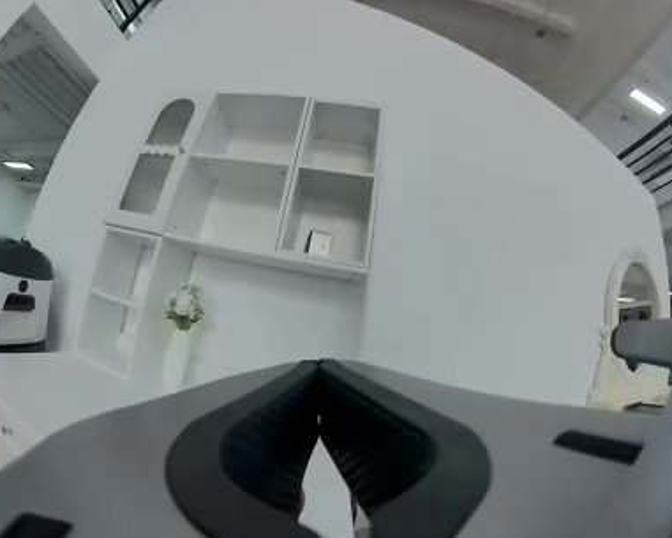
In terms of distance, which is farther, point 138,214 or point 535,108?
point 535,108

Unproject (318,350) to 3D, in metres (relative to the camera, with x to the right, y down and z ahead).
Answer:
(-0.063, 0.303, 0.982)

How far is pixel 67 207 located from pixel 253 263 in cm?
118.8

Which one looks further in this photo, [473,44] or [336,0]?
[473,44]

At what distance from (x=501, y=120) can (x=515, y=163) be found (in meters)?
0.263

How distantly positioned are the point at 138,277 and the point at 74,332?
0.472 m

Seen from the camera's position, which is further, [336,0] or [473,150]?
[336,0]

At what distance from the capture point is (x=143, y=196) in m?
0.800

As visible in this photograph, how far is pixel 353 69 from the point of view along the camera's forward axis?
1196 mm

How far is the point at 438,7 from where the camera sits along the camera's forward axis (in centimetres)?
312.1

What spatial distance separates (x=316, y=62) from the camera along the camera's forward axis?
1199 mm

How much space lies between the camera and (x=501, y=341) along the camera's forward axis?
0.995 m

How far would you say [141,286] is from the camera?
0.985 meters

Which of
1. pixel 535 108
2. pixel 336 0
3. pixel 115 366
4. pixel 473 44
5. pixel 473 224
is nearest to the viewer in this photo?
pixel 115 366

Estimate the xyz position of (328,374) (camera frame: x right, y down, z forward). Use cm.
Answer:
(-0.2, 4.3, 10.6)

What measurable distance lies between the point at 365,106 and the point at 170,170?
76.8cm

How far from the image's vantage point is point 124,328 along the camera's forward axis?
3.098 ft

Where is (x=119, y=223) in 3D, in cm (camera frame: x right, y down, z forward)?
(-78.2, -14.8, 77.8)

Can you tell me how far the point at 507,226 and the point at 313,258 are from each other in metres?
0.889

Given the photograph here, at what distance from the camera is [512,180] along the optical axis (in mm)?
1113

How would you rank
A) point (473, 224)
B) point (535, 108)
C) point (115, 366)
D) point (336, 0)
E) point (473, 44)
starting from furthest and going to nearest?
point (473, 44)
point (336, 0)
point (535, 108)
point (473, 224)
point (115, 366)

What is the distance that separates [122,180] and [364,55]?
1.387 m

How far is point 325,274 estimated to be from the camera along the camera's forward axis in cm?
95.8
